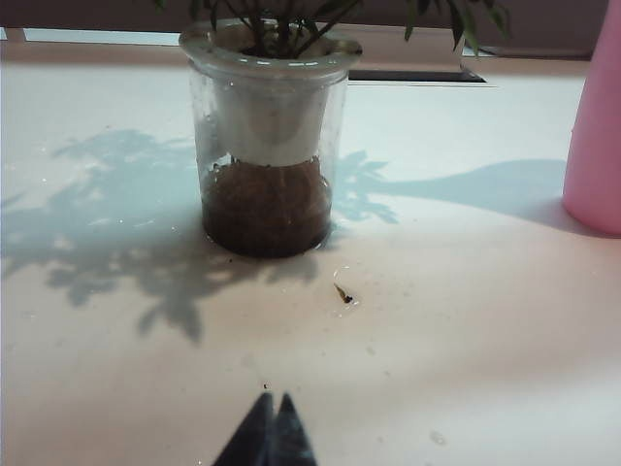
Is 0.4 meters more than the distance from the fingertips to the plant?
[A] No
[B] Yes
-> [B]
